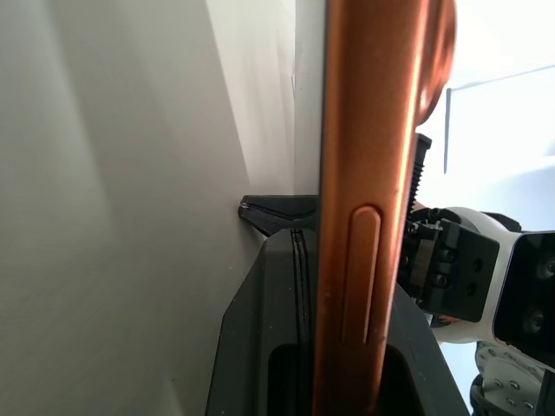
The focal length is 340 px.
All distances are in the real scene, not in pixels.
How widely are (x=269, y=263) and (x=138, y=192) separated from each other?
0.035 metres

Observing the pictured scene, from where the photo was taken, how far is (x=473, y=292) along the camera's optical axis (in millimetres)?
137

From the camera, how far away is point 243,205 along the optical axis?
12.4 cm

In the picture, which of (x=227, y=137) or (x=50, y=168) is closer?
(x=50, y=168)

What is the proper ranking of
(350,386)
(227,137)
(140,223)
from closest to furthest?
1. (350,386)
2. (140,223)
3. (227,137)

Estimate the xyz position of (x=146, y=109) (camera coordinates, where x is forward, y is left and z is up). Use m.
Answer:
(0.085, 0.033, 0.025)

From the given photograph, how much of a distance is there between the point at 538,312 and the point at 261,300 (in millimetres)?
112

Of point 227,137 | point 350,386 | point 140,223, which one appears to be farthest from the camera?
point 227,137

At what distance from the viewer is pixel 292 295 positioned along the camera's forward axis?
6.4 cm

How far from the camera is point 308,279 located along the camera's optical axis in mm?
67

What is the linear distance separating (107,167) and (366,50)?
5.7cm

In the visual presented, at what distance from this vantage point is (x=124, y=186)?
0.249ft

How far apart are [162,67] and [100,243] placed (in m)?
0.052

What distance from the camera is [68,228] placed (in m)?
0.065

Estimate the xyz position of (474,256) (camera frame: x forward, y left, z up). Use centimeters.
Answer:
(13.4, -7.7, -1.8)

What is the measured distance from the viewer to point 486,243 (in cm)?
13.6

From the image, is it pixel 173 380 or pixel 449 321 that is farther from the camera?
pixel 449 321

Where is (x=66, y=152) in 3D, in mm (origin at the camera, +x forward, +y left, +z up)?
(66, 41, 11)

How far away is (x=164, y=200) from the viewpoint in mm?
86

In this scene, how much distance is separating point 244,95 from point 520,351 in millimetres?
145

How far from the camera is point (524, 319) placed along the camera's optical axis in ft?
0.409

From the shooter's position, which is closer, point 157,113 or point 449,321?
point 157,113
